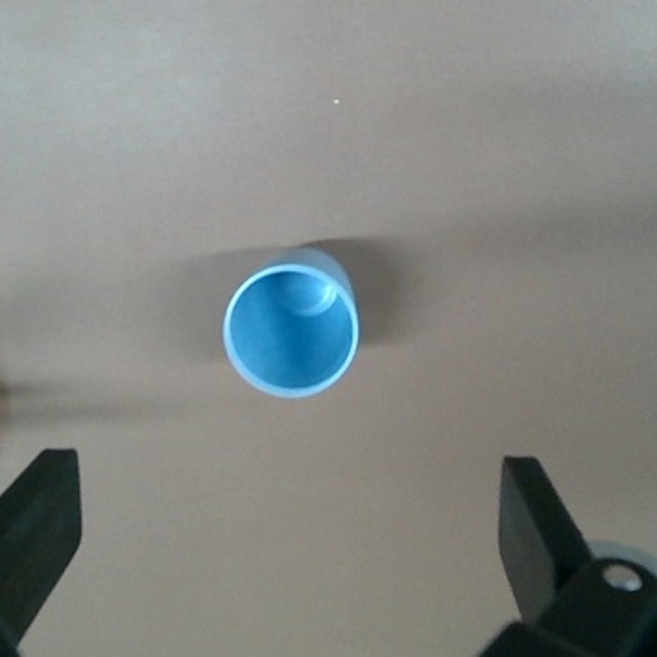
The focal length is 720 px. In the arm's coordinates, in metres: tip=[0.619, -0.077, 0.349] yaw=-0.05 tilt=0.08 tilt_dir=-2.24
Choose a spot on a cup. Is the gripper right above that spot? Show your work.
Cup: at (290, 320)
Spot straight below the gripper: (343, 238)
Offset right in the picture ≈ -0.039 m
Offset up in the picture ≈ -0.058 m
Picture right, in the arm's axes = (cos(yaw), sin(yaw)) = (cos(-0.05), sin(-0.05)) = (0.999, -0.050)
Picture up, in the arm's axes = (-sin(yaw), cos(yaw)) = (0.050, 0.999)
Move = offset right × picture right + offset up × picture up = -0.039 × (0.999, -0.050) + (-0.058) × (0.050, 0.999) = (-0.042, -0.056) m
New position = tip + move = (0.619, -0.077) + (-0.042, -0.056) = (0.577, -0.133) m
Length of the move = √((-0.042)² + (-0.056)²) = 0.070 m
Lined up (within 0.02 m)? 0.070 ≥ 0.02, so no
